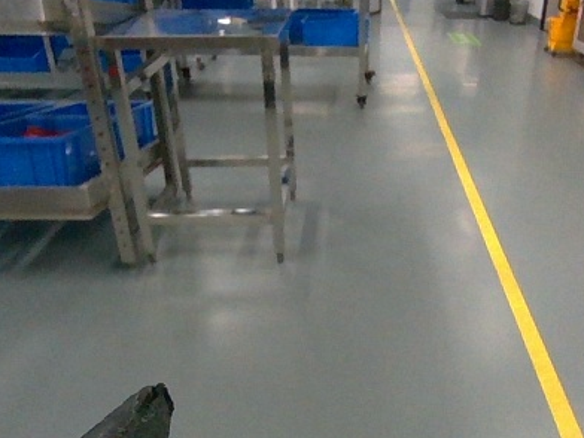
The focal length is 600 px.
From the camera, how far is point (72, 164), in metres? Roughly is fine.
Around 1.97m.
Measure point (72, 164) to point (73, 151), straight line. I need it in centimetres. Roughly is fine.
approx 4cm
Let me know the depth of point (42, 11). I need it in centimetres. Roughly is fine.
I'd estimate 172cm.
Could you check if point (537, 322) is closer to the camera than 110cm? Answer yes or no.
No.
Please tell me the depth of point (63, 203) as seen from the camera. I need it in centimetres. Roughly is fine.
Looks like 195cm.
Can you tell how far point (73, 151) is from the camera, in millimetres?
1966mm from the camera.
